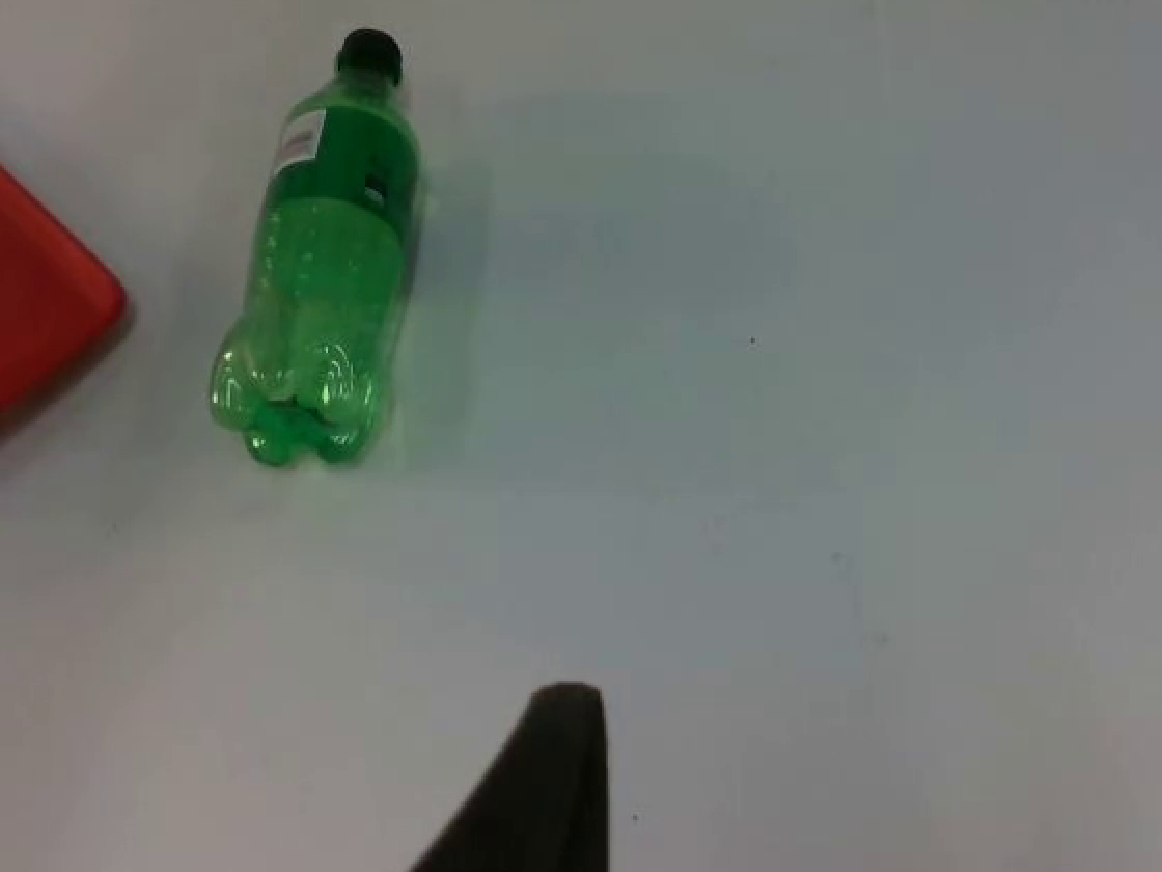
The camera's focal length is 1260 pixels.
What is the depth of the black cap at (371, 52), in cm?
56.9
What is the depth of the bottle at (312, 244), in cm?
48.6
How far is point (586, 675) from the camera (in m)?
0.432
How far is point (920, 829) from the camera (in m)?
0.394
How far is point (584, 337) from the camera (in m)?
0.533
